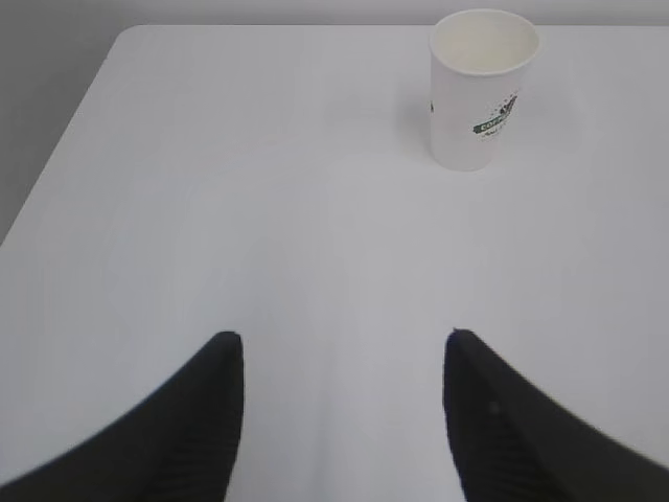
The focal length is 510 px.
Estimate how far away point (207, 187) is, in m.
0.474
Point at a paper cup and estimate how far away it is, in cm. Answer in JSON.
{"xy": [481, 88], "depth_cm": 38.5}
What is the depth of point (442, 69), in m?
0.388
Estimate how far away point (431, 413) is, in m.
0.340
